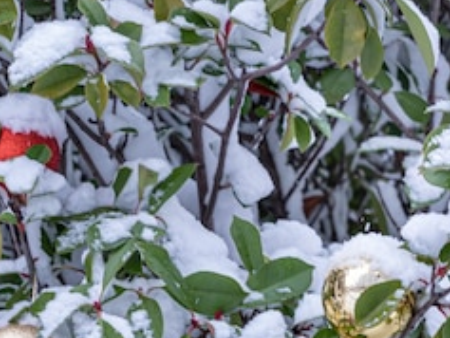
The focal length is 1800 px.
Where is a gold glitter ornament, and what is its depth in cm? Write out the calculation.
Position in the image: (350, 293)
Opposite edges: (327, 272), (395, 337)
Size in the image = √((395 - 327)² + (337 - 272)²) = 94 px
Real size ≈ 7.6 cm
Depth = focal length × real size / size in the image = 1800 × 7.6 / 94 = 145.5 cm
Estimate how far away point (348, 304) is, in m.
1.45
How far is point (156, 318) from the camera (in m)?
1.51
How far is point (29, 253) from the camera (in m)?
1.64
